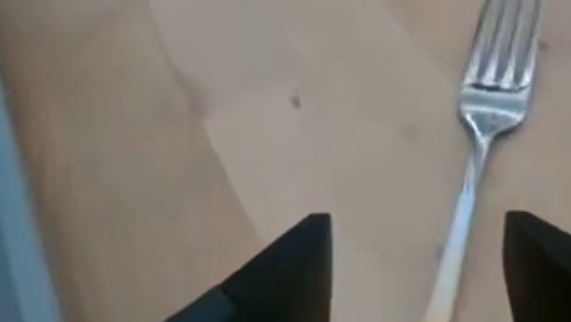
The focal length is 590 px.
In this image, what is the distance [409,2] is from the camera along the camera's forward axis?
0.25 m

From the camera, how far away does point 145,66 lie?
0.26 m

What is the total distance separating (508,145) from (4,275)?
183 mm

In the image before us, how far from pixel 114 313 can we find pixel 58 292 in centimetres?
2.4

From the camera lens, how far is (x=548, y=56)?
8.60 inches

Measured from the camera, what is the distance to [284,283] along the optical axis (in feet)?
0.25

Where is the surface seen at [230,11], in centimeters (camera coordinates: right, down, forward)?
(-2.4, -6.8, 27.0)

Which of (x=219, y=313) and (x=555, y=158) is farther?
(x=555, y=158)

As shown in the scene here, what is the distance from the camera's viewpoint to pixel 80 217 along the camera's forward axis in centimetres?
22.7

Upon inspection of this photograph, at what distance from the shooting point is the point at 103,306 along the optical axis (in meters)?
0.21

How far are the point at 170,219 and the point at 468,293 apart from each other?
0.349 ft

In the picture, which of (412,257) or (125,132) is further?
(125,132)

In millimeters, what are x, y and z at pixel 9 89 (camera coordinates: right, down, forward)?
(-119, -32, 273)

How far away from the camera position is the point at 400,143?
0.21 metres

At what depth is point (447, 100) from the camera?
219 mm

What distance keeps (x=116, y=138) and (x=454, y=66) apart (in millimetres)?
137

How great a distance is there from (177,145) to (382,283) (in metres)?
0.10

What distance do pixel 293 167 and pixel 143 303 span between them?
0.07 meters

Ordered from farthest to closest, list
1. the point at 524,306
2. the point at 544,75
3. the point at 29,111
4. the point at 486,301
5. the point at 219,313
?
the point at 29,111, the point at 544,75, the point at 486,301, the point at 524,306, the point at 219,313

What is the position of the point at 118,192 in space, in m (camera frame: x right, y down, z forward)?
(-0.061, 0.011, 0.230)

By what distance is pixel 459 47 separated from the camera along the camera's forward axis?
0.23m

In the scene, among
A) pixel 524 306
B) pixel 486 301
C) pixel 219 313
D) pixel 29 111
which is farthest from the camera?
pixel 29 111
